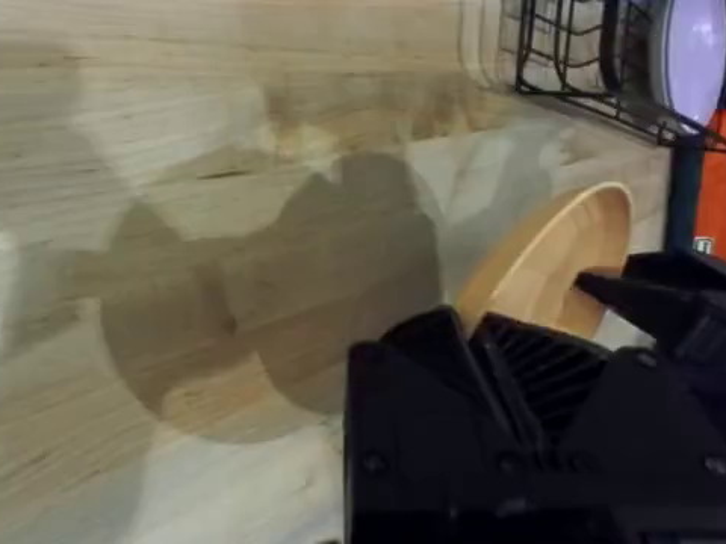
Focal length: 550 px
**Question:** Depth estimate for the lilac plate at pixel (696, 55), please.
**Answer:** I'd estimate 639 mm.

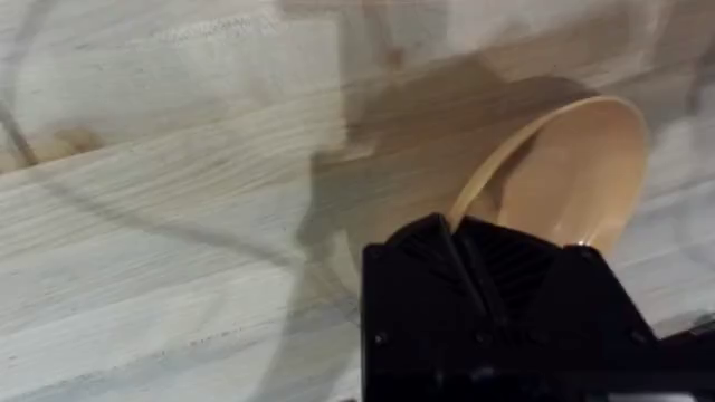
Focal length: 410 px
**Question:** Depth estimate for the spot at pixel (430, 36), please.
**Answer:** I'd estimate 233 mm.

